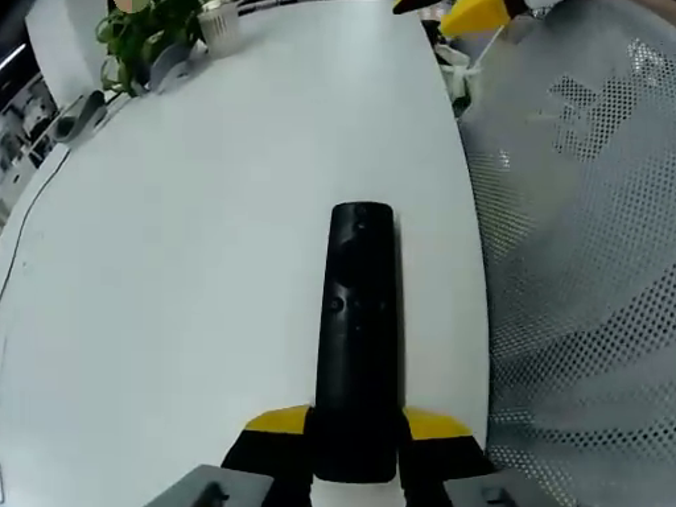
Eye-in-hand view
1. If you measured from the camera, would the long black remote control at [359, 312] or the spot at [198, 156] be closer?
The long black remote control at [359, 312].
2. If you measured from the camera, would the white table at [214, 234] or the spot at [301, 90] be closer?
The white table at [214, 234].
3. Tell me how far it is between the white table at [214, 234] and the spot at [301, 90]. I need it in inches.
About 8.4 inches.
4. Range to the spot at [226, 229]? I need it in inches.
About 7.4 inches.
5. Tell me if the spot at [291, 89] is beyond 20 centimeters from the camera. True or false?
True.
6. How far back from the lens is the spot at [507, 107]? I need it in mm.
About 177 millimeters.
